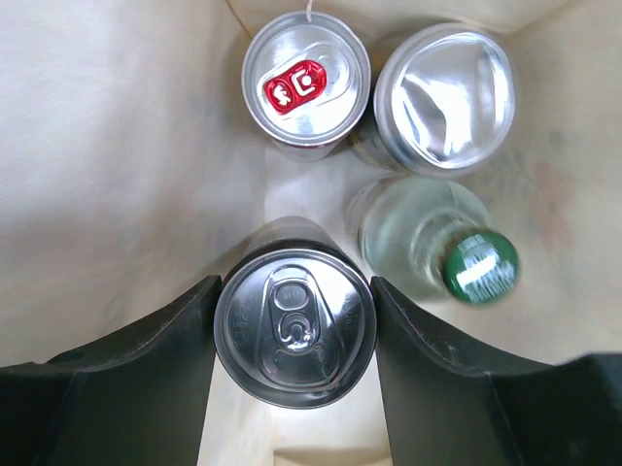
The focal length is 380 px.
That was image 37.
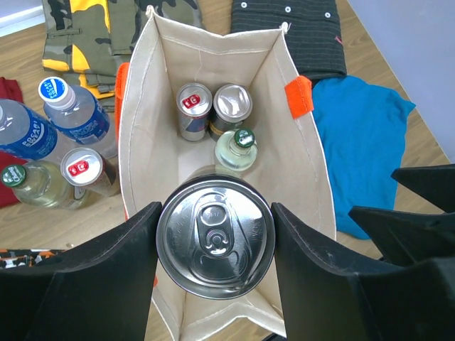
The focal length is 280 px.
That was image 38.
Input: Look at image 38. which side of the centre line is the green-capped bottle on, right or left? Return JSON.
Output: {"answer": "left"}
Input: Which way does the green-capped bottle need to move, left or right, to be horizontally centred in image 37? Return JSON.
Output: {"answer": "left"}
